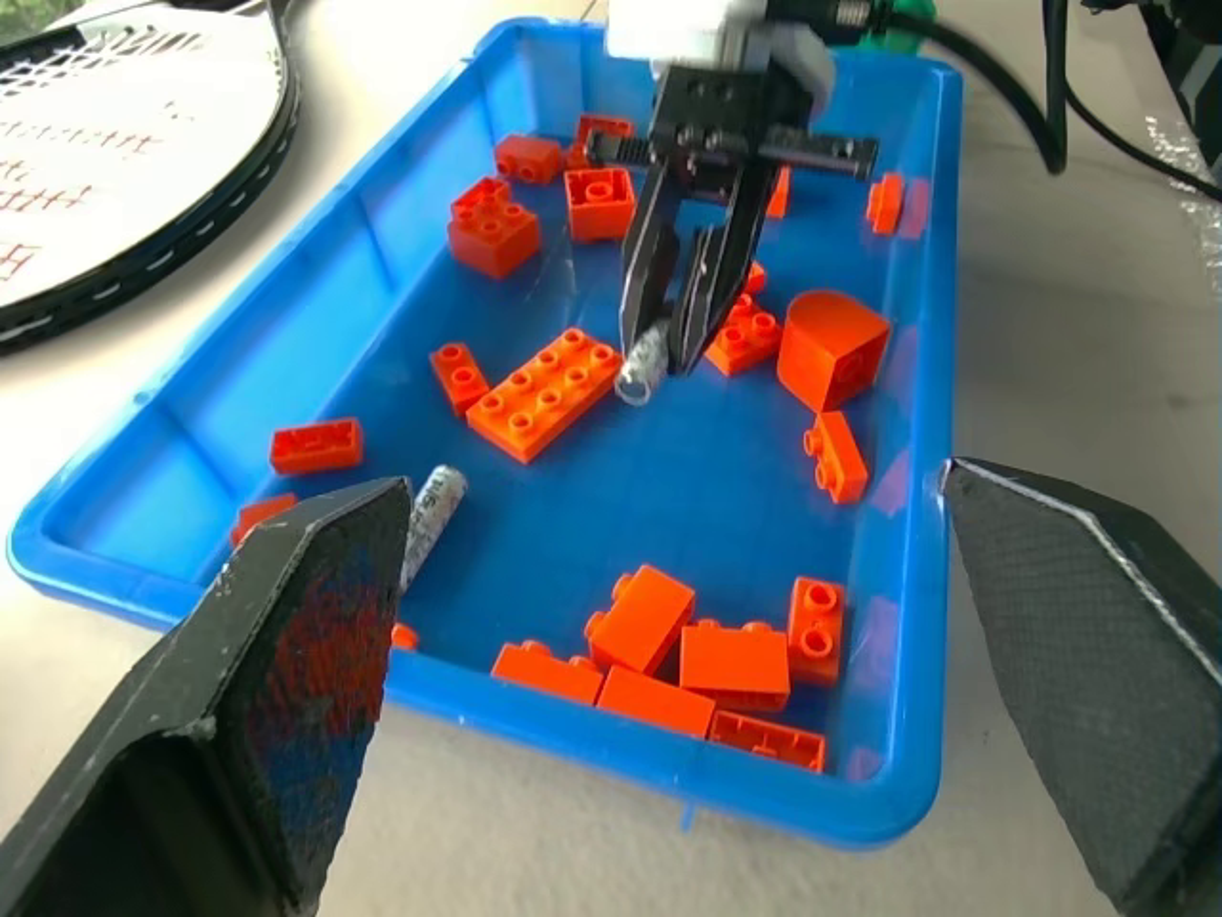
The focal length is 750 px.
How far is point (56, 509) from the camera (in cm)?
19.6
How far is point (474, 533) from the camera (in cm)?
25.2
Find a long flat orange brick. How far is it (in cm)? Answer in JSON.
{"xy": [552, 392], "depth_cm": 27.3}
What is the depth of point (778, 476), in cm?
26.0
